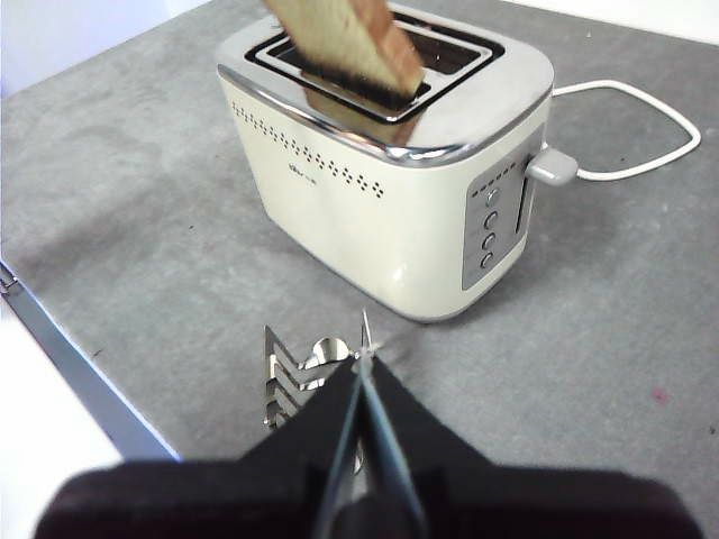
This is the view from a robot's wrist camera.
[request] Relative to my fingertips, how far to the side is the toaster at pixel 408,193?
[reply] Something like 25 millimeters right.
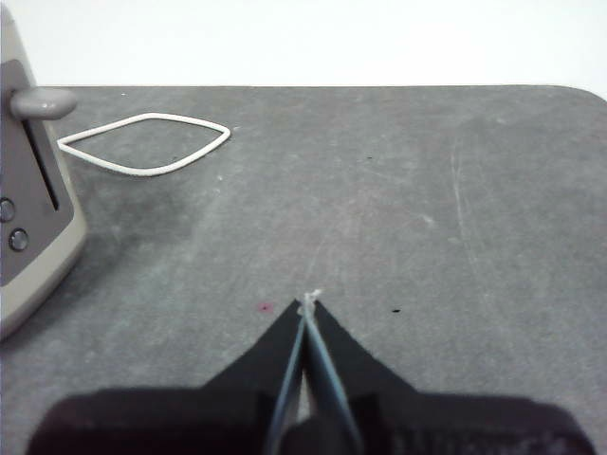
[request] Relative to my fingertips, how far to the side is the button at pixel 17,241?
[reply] Something like 173 millimeters left.
